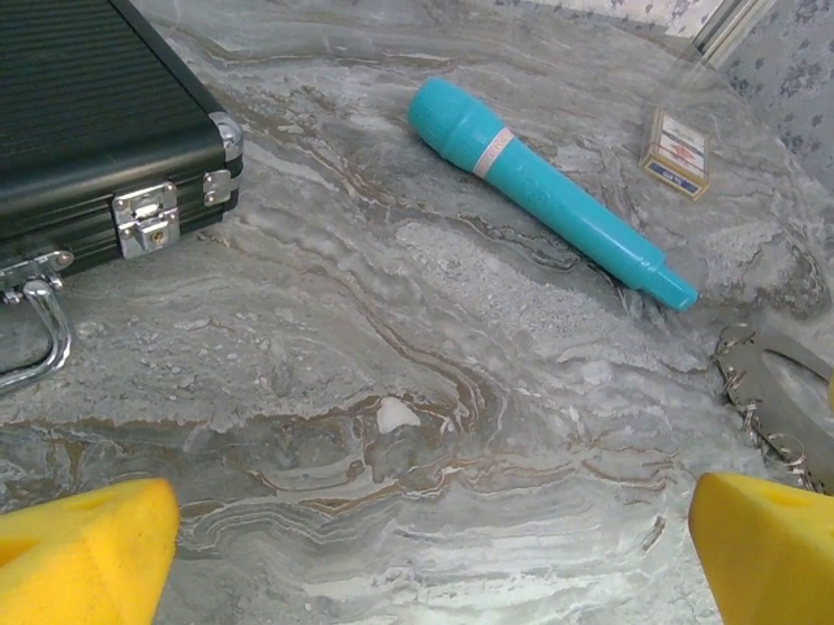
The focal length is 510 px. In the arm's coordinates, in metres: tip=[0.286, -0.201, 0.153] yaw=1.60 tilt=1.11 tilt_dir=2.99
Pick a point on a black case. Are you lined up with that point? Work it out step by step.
Black case: pixel (123, 152)
Spot straight below the gripper: (309, 599)
Error right in the picture ≈ -0.106 m
Error up in the picture ≈ 0.145 m
Picture right, in the arm's axes = (cos(yaw), sin(yaw)) = (cos(1.60), sin(1.60)) = (-0.029, 1.000)
Picture up, in the arm's axes = (-sin(yaw), cos(yaw)) = (-1.000, -0.029)
Move = error right × picture right + error up × picture up = -0.106 × (-0.029, 1.000) + 0.145 × (-1.000, -0.029) = (-0.142, -0.110) m
New position = tip + move = (0.286, -0.201) + (-0.142, -0.110) = (0.144, -0.311) m
Distance to move = √((-0.142)² + (-0.110)²) = 0.180 m
Lined up (within 0.02 m)? 0.180 ≥ 0.02, so no
